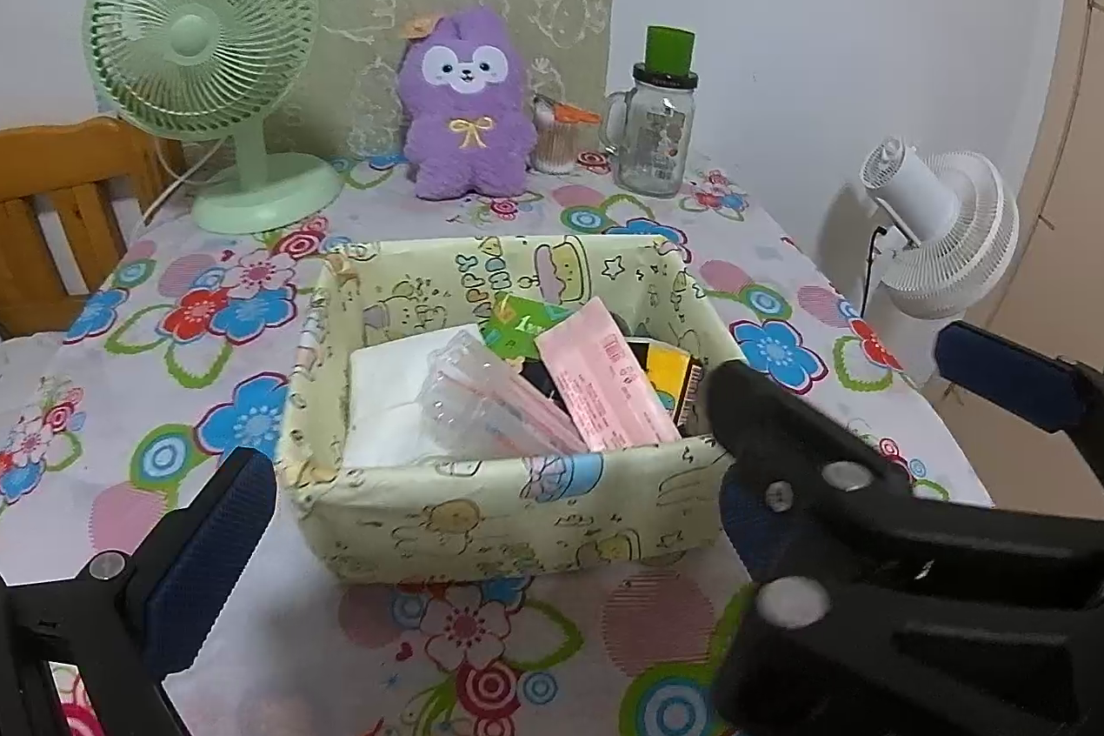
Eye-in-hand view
**Question:** Which way should I push the purple plush toy to get it closer to the green lid: left or right, from the camera's view?
**Answer:** right

**Question:** A sideways reach starts at the green lid and ends at the purple plush toy. Which image direction is that, left or right?
**Answer:** left

**Question:** To group a napkin with the green desk fan, which side of the photo, left or right, should it be placed on?
**Answer:** left

